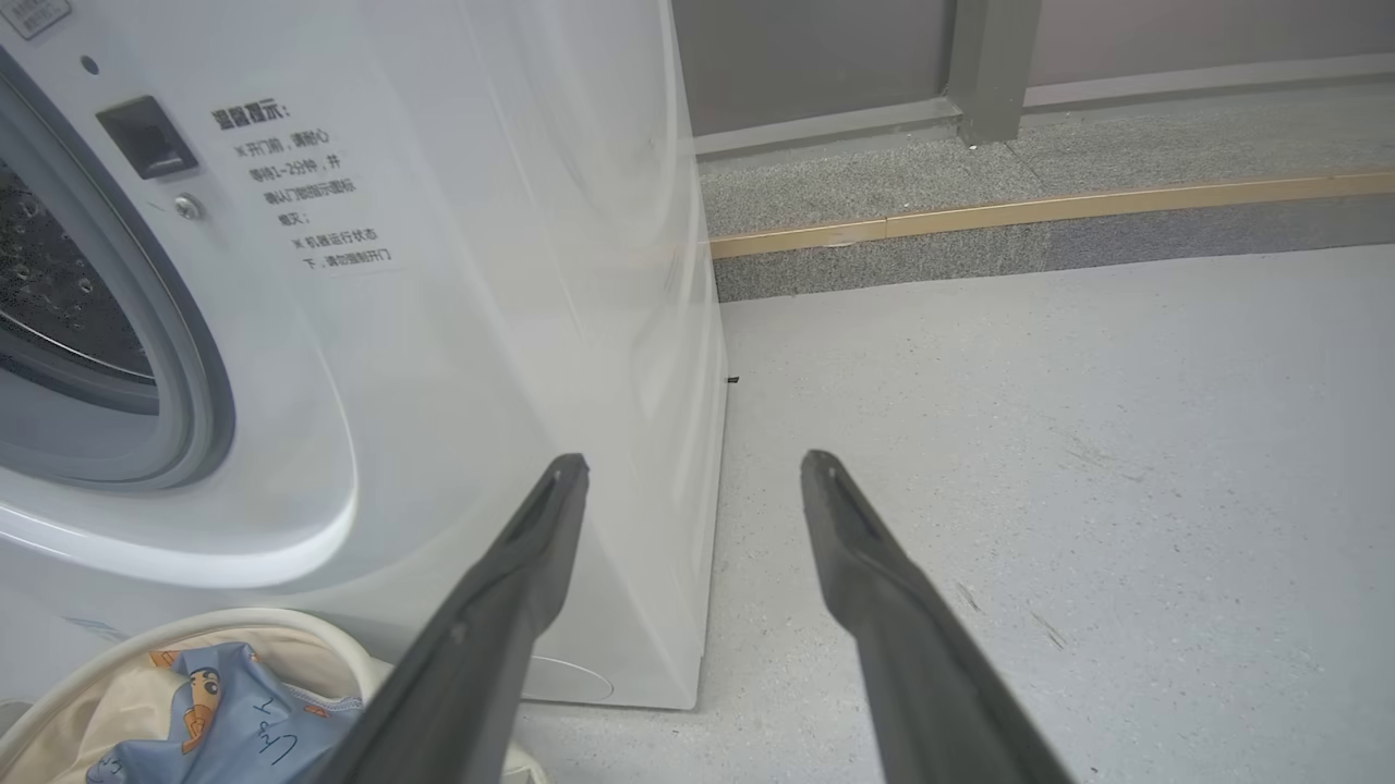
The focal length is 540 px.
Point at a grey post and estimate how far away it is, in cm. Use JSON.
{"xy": [981, 52], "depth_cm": 87.9}
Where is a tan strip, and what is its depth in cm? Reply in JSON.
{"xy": [1257, 192], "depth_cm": 74.1}
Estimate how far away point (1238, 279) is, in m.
0.767
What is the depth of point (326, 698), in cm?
36.3
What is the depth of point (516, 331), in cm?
19.4
